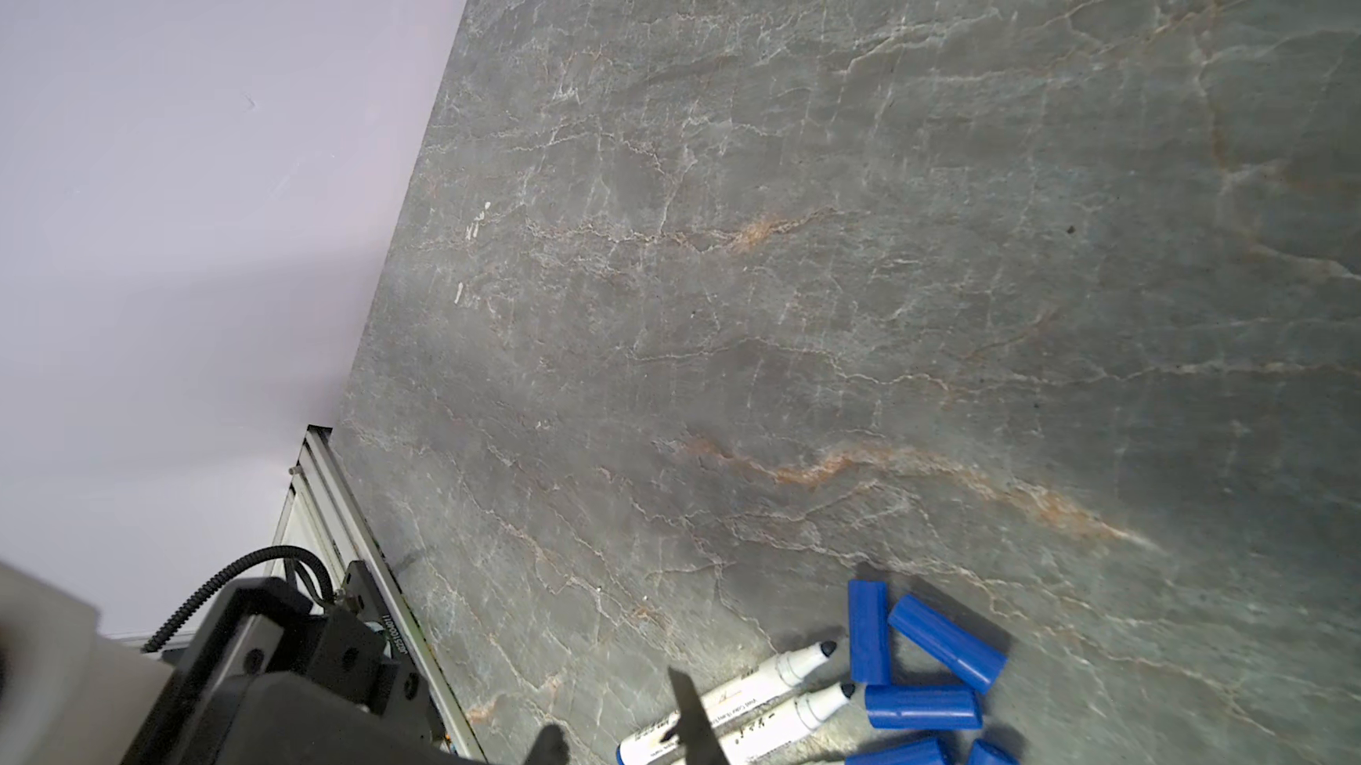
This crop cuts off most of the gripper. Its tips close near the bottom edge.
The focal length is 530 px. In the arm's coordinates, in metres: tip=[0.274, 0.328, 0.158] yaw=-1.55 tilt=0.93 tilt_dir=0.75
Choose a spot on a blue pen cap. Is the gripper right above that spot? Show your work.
Blue pen cap: at (868, 592)
Spot straight below the gripper: (861, 649)
Offset right in the image ≈ 0.003 m
Offset up in the image ≈ 0.019 m
Image right, in the arm's axes = (cos(yaw), sin(yaw)) = (cos(-1.55), sin(-1.55)) = (0.021, -1.000)
Image up, in the arm's axes = (-sin(yaw), cos(yaw)) = (1.000, 0.021)
Move = offset right × image right + offset up × image up = 0.003 × (0.021, -1.000) + 0.019 × (1.000, 0.021) = (0.019, -0.003) m
Goal = tip + move = (0.274, 0.328) + (0.019, -0.003) = (0.293, 0.325) m
Distance to move = √(0.019² + (-0.003)²) = 0.019 m
Lined up (within 0.02 m)? 0.019 < 0.02, so yes
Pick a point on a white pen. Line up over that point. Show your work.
White pen: at (790, 722)
Spot straight below the gripper: (861, 649)
Offset right in the image ≈ -0.030 m
Offset up in the image ≈ -0.028 m
Image right, in the arm's axes = (cos(yaw), sin(yaw)) = (cos(-1.55), sin(-1.55)) = (0.021, -1.000)
Image up, in the arm's axes = (-sin(yaw), cos(yaw)) = (1.000, 0.021)
Move = offset right × image right + offset up × image up = -0.030 × (0.021, -1.000) + (-0.028) × (1.000, 0.021) = (-0.029, 0.029) m
Goal = tip + move = (0.274, 0.328) + (-0.029, 0.029) = (0.245, 0.357) m
Distance to move = √((-0.029)² + 0.029²) = 0.041 m
Lined up to begin with (within 0.02 m)? 0.041 ≥ 0.02, so no
